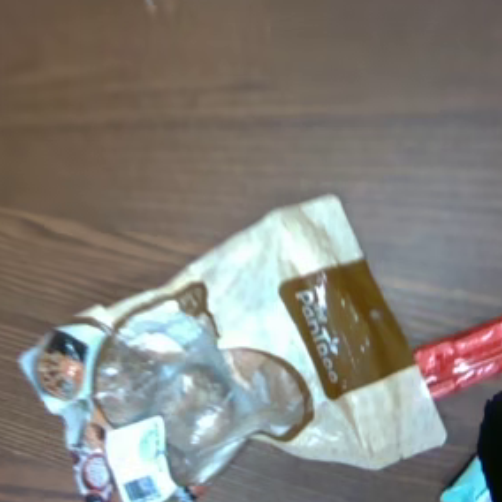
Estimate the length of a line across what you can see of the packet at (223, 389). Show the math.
Actual span ≈ 21.3 cm
Edge pixels: (74, 459), (390, 312)
Apparent span = √((390 − 74)² + (459 − 312)²) = 349 px
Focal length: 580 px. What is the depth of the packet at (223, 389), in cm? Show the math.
Depth = focal length × actual span ÷ apparent span = 580 × 21.3 ÷ 349 = 35.4 cm
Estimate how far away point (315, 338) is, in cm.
32.7
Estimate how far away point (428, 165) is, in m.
0.368
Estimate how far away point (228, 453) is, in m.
0.336
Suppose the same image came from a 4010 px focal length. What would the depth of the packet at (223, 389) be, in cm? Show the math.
Depth = focal length × actual span ÷ apparent span = 4010 × 21.3 ÷ 349 = 244.7 cm
